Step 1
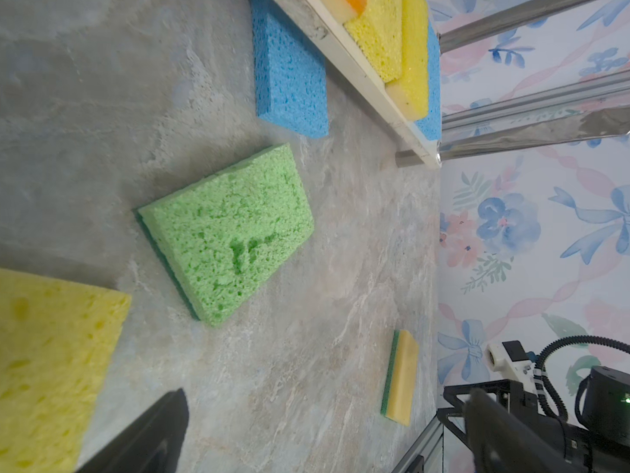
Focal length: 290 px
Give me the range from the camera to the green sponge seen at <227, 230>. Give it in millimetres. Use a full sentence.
The camera is 177 millimetres from the green sponge seen at <227, 230>.
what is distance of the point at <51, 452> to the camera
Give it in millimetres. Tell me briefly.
Around 115 millimetres.
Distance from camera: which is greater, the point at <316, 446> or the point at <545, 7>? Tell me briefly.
The point at <545, 7> is further away.
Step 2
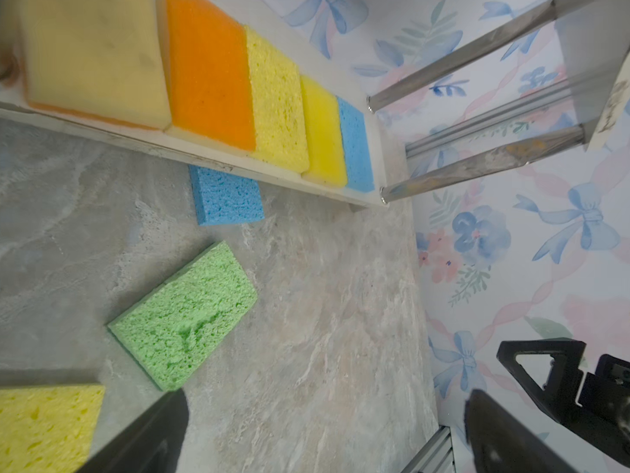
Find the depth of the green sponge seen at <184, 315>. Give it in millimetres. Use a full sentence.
The camera is 256 millimetres from the green sponge seen at <184, 315>.
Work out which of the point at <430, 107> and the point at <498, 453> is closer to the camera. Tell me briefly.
The point at <498, 453> is nearer the lens.
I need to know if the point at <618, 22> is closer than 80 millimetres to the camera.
no
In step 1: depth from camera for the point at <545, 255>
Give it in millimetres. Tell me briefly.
Roughly 649 millimetres.
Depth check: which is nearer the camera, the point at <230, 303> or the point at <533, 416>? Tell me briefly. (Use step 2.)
the point at <230, 303>
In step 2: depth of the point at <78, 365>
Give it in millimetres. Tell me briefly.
Around 212 millimetres.
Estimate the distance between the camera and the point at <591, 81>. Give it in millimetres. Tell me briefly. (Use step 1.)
631 millimetres from the camera.
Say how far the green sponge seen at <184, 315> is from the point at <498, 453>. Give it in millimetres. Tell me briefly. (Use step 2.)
Roughly 243 millimetres.
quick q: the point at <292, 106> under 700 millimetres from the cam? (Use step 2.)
yes
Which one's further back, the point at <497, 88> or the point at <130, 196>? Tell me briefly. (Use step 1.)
The point at <497, 88> is the farther one.
